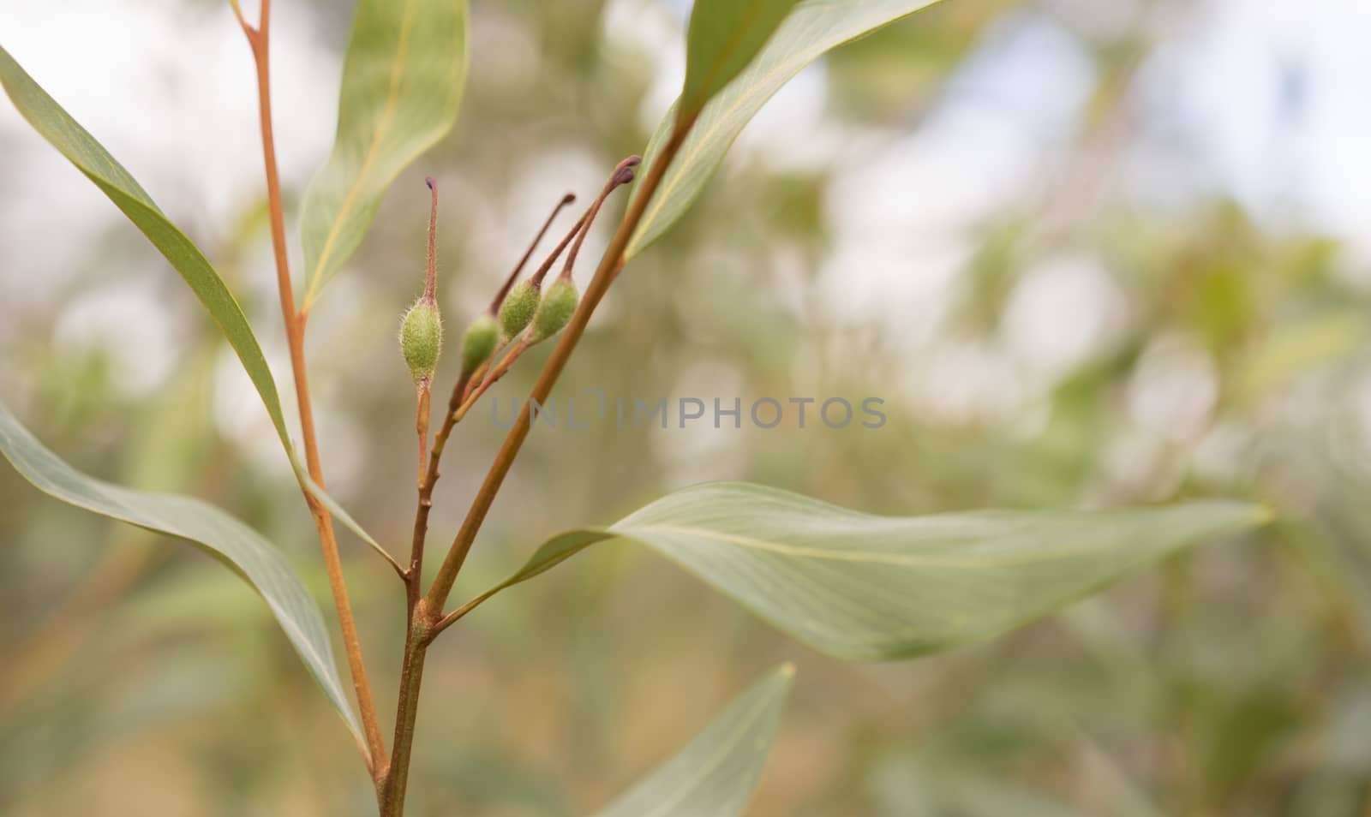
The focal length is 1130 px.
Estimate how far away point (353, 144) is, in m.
0.17
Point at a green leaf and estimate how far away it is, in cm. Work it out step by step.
Location: (895, 559)
Opposite edges: (479, 598), (1263, 521)
Span in the image = √((1263 − 479)² + (598 − 521)²) = 788 px
True span ≈ 8.3 cm
Distance = focal length × true span / span in the image = 1130 × 8.3 / 788 = 11.9 cm
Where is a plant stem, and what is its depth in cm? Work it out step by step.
Location: (553, 367)
Opposite edges: (429, 602), (692, 116)
Span in the image = √((692 − 429)² + (602 − 116)²) = 553 px
True span ≈ 6.2 cm
Distance = focal length × true span / span in the image = 1130 × 6.2 / 553 = 12.7 cm
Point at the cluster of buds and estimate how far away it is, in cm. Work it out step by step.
Location: (507, 305)
Opposite edges: (415, 376), (639, 159)
Span in the image = √((639 − 415)² + (376 − 159)²) = 312 px
True span ≈ 3.9 cm
Distance = focal length × true span / span in the image = 1130 × 3.9 / 312 = 14.1 cm
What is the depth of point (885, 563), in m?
0.12
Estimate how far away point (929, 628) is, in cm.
11.5
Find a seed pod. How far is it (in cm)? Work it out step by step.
Location: (422, 339)
Opposite edges: (420, 381), (422, 298)
Span in the image = √((422 − 420)² + (381 − 298)²) = 83 px
True span ≈ 1.1 cm
Distance = focal length × true span / span in the image = 1130 × 1.1 / 83 = 15.0 cm
